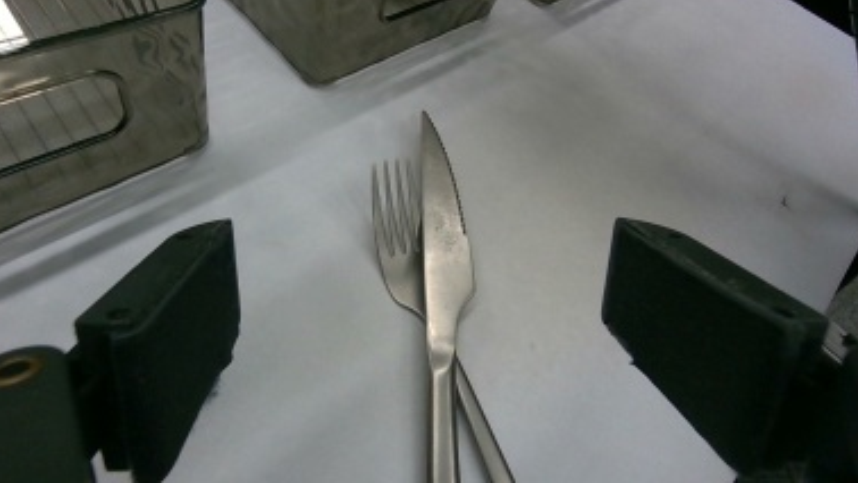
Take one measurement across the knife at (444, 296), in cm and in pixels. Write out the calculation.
Actual span ≈ 1.9 cm
Edge pixels: (426, 297), (472, 296)
Span in pixels = √((472 − 426)² + (297 − 296)²) = 46 px
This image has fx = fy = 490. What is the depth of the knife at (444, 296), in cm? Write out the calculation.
Depth = focal length × actual span ÷ span in pixels = 490 × 1.9 ÷ 46 = 20.2 cm
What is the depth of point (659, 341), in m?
0.084
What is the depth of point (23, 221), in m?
0.180
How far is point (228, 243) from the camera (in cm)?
9.3
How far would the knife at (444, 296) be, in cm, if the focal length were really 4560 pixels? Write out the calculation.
Depth = focal length × actual span ÷ span in pixels = 4560 × 1.9 ÷ 46 = 188.3 cm
